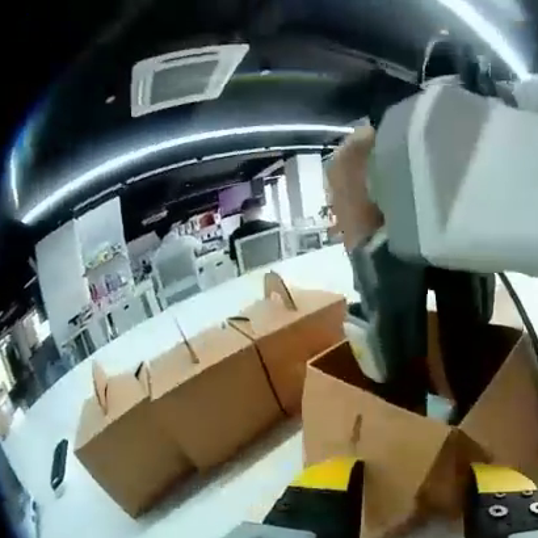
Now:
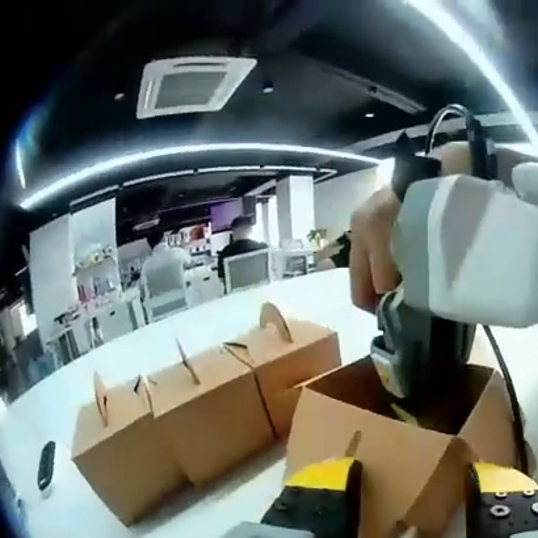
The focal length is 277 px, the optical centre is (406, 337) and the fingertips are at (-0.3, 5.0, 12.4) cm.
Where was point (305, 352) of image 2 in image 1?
[310, 320]
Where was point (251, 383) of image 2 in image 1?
[253, 357]
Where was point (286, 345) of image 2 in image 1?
[290, 314]
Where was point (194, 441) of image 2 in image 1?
[196, 424]
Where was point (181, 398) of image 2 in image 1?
[180, 378]
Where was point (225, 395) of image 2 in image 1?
[225, 371]
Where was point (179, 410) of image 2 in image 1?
[177, 390]
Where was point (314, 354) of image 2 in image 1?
[321, 322]
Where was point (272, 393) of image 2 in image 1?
[276, 365]
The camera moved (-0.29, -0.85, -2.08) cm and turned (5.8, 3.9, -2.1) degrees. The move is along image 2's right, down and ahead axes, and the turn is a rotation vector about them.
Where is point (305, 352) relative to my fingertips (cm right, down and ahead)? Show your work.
Match in image 1: (310, 320)
Lens distortion: too large to triangulate
Estimated depth ≈ 24.2 cm
Right of the camera ≈ -9.3 cm
Down from the camera ≈ 1.3 cm
Offset = (right, down, depth) - fingertips = (-9.3, 1.3, 24.2) - (-0.3, 5.0, 12.4) = (-9.0, -3.7, 11.8) cm
Would the fingertips close on that exact spot? no
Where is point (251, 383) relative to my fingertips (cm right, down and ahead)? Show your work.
Match in image 1: (253, 357)
Lens distortion: too large to triangulate
Estimated depth ≈ 20.3 cm
Right of the camera ≈ -13.0 cm
Down from the camera ≈ 3.9 cm
Offset = (right, down, depth) - fingertips = (-13.0, 3.9, 20.3) - (-0.3, 5.0, 12.4) = (-12.7, -1.1, 7.9) cm
Would the fingertips close on that exact spot? no
